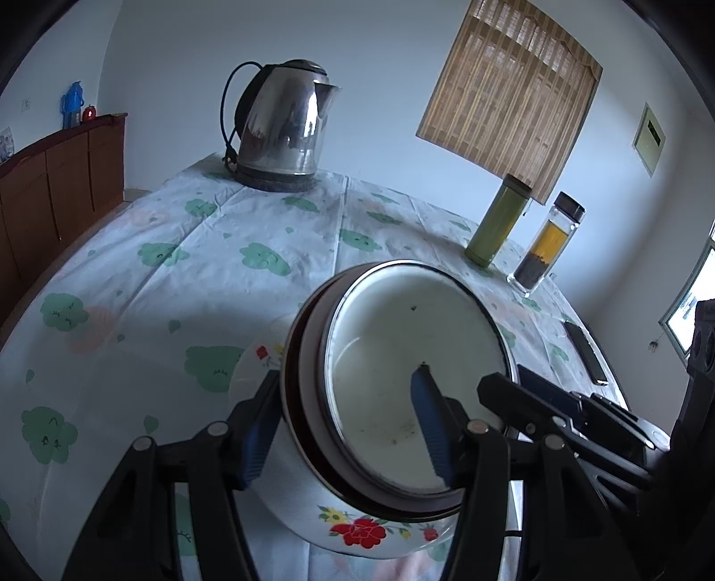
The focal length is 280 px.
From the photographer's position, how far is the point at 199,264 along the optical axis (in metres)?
0.251

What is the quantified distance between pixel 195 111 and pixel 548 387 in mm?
2095

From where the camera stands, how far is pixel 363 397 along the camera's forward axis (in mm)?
138

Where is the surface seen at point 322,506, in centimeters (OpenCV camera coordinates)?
(-1.3, 9.8, 10.7)

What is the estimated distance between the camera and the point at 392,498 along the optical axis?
0.253 feet

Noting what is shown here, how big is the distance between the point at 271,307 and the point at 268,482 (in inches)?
6.41

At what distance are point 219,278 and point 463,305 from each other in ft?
0.716

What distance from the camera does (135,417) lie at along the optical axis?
126mm

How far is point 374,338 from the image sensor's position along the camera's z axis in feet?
0.486

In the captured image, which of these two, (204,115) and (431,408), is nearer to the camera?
(431,408)

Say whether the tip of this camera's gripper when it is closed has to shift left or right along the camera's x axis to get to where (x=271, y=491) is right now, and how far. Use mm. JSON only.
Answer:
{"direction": "left", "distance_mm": 35}

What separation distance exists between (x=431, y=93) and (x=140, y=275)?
1.786 metres

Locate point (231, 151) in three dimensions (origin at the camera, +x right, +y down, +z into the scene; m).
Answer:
(-0.241, -0.316, 0.458)

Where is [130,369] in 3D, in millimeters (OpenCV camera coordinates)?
(-159, 46, 148)

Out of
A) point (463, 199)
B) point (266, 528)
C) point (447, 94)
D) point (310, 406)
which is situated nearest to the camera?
point (310, 406)

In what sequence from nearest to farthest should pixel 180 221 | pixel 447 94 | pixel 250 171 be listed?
pixel 180 221, pixel 250 171, pixel 447 94

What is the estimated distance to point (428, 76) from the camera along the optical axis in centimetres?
116.9

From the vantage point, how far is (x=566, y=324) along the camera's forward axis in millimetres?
442

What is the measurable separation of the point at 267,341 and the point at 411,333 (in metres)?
0.088

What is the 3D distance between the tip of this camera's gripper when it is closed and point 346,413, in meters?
0.020

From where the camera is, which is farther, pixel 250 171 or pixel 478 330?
pixel 250 171

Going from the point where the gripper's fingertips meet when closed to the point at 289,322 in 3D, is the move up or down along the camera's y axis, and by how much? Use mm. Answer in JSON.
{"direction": "up", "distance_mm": 23}

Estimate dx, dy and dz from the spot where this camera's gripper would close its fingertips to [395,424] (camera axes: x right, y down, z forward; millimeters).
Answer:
(25, 28, 4)

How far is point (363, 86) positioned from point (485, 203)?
1.160 metres

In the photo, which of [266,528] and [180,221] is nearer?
[266,528]

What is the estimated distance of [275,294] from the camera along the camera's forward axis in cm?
25.5

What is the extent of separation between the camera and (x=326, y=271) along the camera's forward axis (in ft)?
1.006
